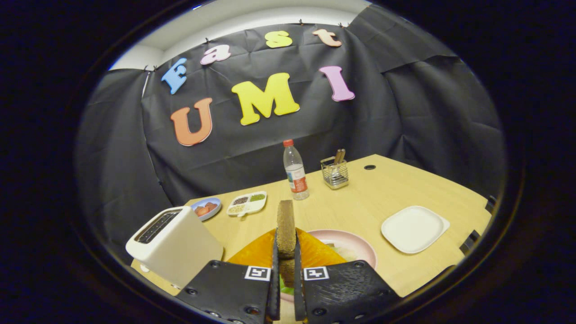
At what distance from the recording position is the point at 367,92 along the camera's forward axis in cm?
78.6

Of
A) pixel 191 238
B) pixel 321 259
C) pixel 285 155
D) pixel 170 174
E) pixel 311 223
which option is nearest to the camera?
pixel 321 259

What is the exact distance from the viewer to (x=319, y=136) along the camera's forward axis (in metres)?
0.862

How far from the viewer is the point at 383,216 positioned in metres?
0.288

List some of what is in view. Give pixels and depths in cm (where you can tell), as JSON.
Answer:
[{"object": "pink plate", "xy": [360, 245], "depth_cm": 19.6}, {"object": "greens", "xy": [286, 290]}, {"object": "bread slice", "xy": [285, 222], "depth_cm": 12.0}]

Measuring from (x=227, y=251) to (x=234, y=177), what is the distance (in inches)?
24.30

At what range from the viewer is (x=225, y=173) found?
82.9 centimetres

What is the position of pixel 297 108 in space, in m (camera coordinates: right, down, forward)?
(0.033, -0.383, 0.811)

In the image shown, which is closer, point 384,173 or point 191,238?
point 191,238

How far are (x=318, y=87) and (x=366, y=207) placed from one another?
2.695 ft

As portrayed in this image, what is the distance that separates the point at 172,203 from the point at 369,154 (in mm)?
1493

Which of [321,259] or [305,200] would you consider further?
[305,200]

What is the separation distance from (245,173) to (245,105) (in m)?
0.475

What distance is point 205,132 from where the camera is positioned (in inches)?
30.00

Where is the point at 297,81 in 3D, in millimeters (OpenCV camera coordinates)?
(31, -597, 766)

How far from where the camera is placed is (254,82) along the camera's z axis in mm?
737

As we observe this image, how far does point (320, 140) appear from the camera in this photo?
0.869m

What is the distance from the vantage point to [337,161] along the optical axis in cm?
48.2
